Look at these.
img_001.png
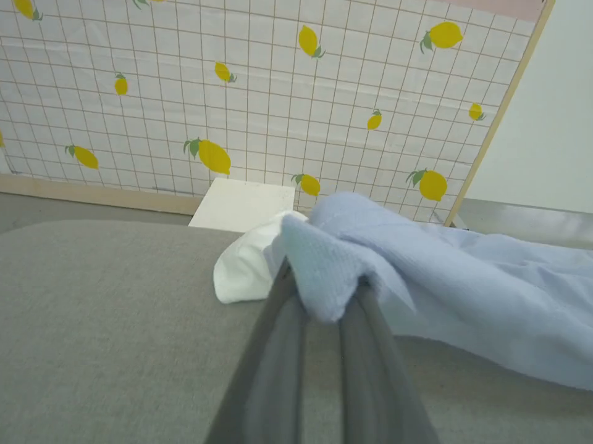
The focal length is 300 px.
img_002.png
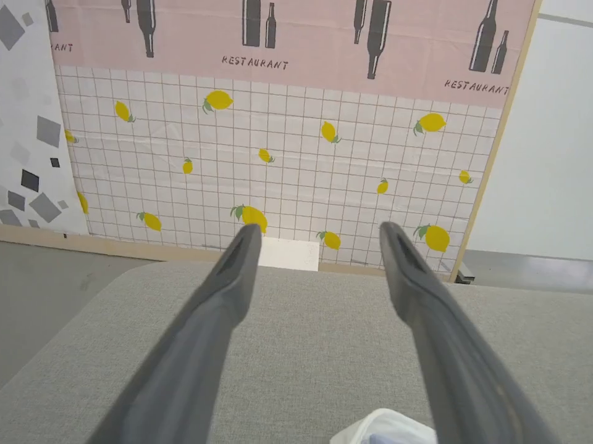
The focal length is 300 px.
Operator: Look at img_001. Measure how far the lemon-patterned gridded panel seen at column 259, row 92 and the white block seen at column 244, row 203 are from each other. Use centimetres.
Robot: Looks like 26.7 cm.
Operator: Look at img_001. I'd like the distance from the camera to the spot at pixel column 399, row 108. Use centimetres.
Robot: That's 69.7 cm.
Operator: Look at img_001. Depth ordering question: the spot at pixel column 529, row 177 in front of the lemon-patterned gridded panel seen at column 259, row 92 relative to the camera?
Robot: no
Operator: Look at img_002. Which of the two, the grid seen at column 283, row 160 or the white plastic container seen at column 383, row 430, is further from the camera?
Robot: The grid is further.
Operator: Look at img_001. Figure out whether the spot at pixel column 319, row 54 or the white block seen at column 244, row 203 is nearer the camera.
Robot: Looks like the spot at pixel column 319, row 54.
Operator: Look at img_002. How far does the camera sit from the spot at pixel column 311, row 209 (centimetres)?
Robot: Somewhere near 95.8 cm.
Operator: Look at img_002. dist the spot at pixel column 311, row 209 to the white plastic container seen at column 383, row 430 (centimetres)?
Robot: 73.9 cm or so.
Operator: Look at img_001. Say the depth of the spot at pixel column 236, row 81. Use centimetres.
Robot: 67.5 cm.
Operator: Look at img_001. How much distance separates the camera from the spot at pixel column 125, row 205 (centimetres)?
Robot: Close to 90.3 cm.
